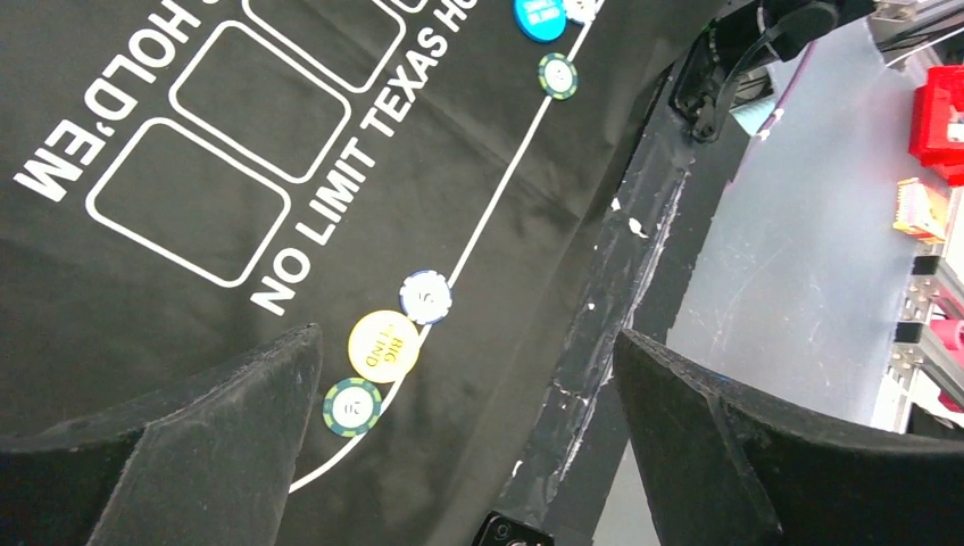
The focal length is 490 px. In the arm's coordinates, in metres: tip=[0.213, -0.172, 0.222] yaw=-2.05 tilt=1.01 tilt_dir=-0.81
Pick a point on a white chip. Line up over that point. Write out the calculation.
White chip: at (426, 292)
Where the gripper would land: (330, 318)
Gap right in the image ≈ 0.069 m
Gap up in the image ≈ 0.018 m
Image right, in the arm's axes = (cos(yaw), sin(yaw)) = (cos(-2.05), sin(-2.05)) = (-0.461, -0.887)
Image up, in the arm's axes = (-sin(yaw), cos(yaw)) = (0.887, -0.461)
Move = gap right * image right + gap up * image up = 0.069 * (-0.461, -0.887) + 0.018 * (0.887, -0.461) = (-0.016, -0.070) m
Goal = tip + move = (0.213, -0.172) + (-0.016, -0.070) = (0.197, -0.242) m
Length of the move = sqrt((-0.016)^2 + (-0.070)^2) = 0.072 m
Lined up to begin with (within 0.02 m)? 0.072 >= 0.02, so no
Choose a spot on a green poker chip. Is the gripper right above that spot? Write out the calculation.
Green poker chip: at (352, 398)
Where the gripper would land: (330, 318)
Gap right in the image ≈ 0.016 m
Gap up in the image ≈ -0.055 m
Image right, in the arm's axes = (cos(yaw), sin(yaw)) = (cos(-2.05), sin(-2.05)) = (-0.461, -0.887)
Image up, in the arm's axes = (-sin(yaw), cos(yaw)) = (0.887, -0.461)
Move = gap right * image right + gap up * image up = 0.016 * (-0.461, -0.887) + (-0.055) * (0.887, -0.461) = (-0.056, 0.011) m
Goal = tip + move = (0.213, -0.172) + (-0.056, 0.011) = (0.157, -0.161) m
Length of the move = sqrt((-0.056)^2 + 0.011^2) = 0.057 m
Lined up (within 0.02 m)? 0.057 >= 0.02, so no
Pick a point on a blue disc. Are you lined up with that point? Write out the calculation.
Blue disc: at (533, 22)
Where the gripper would land: (330, 318)
Gap right in the image ≈ 0.160 m
Gap up in the image ≈ 0.245 m
Image right, in the arm's axes = (cos(yaw), sin(yaw)) = (cos(-2.05), sin(-2.05)) = (-0.461, -0.887)
Image up, in the arm's axes = (-sin(yaw), cos(yaw)) = (0.887, -0.461)
Move = gap right * image right + gap up * image up = 0.160 * (-0.461, -0.887) + 0.245 * (0.887, -0.461) = (0.144, -0.255) m
Goal = tip + move = (0.213, -0.172) + (0.144, -0.255) = (0.357, -0.427) m
Length of the move = sqrt(0.144^2 + (-0.255)^2) = 0.293 m
Lined up (within 0.02 m)? 0.293 >= 0.02, so no
